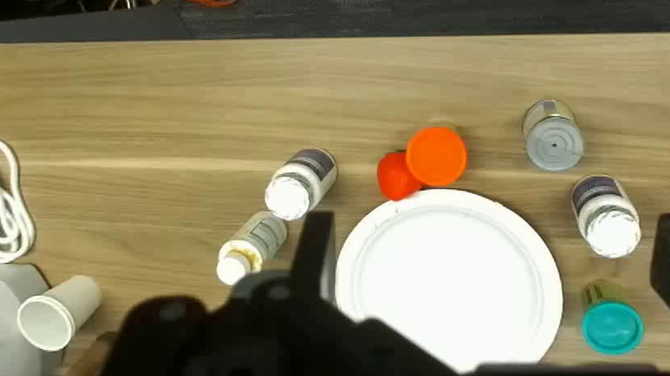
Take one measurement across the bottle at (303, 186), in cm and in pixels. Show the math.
Actual size ≈ 4.6 cm
Edge pixels: (282, 165), (319, 201)
Apparent size = √((319 - 282)² + (201 - 165)²) = 52 px
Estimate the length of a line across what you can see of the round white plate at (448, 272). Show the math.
Actual size ≈ 21.6 cm
Edge pixels: (355, 226), (558, 326)
Apparent size = √((558 - 355)² + (326 - 226)²) = 226 px
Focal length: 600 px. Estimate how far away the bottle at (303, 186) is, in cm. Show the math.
Depth = focal length × actual size / apparent size = 600 × 4.6 / 52 = 53.1 cm
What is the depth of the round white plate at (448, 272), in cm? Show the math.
Depth = focal length × actual size / apparent size = 600 × 21.6 / 226 = 57.3 cm
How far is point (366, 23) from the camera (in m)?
1.63
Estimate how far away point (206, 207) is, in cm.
62.5
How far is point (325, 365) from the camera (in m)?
0.09
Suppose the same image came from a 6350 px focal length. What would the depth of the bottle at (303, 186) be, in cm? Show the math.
Depth = focal length × actual size / apparent size = 6350 × 4.6 / 52 = 561.7 cm
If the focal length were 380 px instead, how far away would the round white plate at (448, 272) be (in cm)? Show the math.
Depth = focal length × actual size / apparent size = 380 × 21.6 / 226 = 36.3 cm
